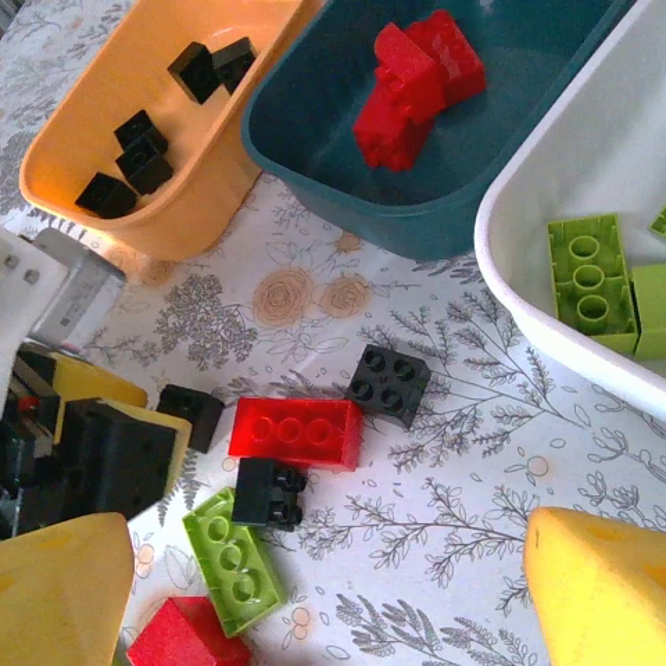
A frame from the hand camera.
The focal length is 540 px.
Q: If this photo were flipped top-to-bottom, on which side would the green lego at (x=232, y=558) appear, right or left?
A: left
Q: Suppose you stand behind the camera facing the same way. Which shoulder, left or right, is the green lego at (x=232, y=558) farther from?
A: right
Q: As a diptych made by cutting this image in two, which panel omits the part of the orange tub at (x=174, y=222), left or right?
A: right
